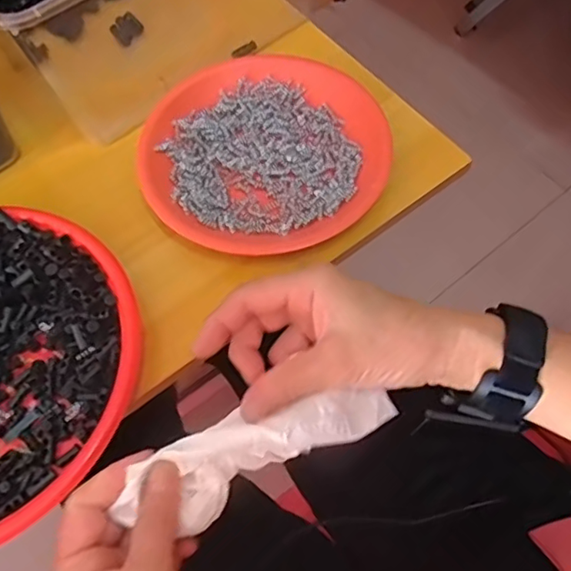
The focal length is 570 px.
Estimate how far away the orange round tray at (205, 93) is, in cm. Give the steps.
Endpoints: (136, 152), (394, 152)
Physical size ≈ 20.5 cm
Size in the image = 394 - 136 = 258 px
Depth = focal length · physical size / size in the image = 570 · 20.5 / 258 = 45.3 cm
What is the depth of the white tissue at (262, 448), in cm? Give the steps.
Endpoints: (127, 528), (379, 389)
Physical size ≈ 15.2 cm
Size in the image = √((379 - 127)² + (528 - 389)²) = 288 px
Depth = focal length · physical size / size in the image = 570 · 15.2 / 288 = 30.1 cm
